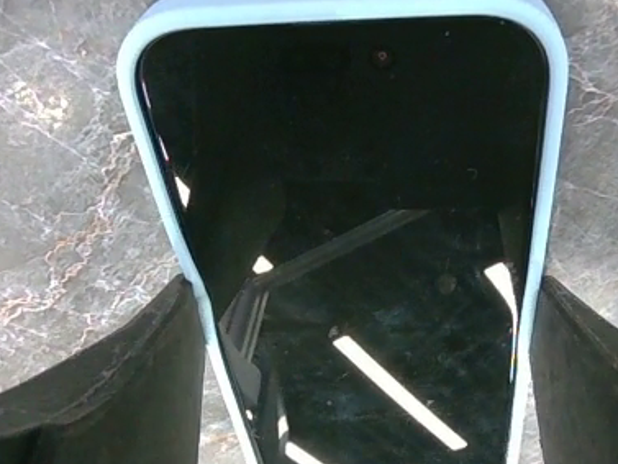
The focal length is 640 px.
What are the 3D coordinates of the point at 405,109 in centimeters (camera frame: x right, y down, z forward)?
(1.7, -2.1, 11.0)

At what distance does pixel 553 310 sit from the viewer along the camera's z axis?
0.113 m

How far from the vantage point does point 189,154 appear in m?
0.122

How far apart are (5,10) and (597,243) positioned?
0.412ft

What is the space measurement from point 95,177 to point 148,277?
1.15 inches

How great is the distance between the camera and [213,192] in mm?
127

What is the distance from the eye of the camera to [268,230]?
5.17 inches

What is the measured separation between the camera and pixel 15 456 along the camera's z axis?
65 mm

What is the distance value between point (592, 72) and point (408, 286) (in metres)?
0.057

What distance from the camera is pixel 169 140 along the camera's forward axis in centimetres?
12.0

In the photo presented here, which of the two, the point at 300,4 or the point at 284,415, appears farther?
the point at 284,415

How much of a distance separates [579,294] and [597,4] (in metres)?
0.072

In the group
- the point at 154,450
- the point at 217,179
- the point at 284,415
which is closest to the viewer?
the point at 154,450

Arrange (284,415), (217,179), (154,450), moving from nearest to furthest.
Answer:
(154,450)
(217,179)
(284,415)

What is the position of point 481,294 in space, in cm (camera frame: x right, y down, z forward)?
(3.7, 1.3, 13.6)

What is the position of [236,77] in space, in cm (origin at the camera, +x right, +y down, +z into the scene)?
(-1.2, -2.6, 11.0)

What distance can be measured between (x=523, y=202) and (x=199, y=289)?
2.78 inches

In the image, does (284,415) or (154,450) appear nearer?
(154,450)

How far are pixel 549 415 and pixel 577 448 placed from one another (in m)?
0.019

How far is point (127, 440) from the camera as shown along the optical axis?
9.1cm

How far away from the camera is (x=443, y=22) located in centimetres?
9.9

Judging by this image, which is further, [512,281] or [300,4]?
[512,281]

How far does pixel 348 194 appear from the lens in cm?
12.3
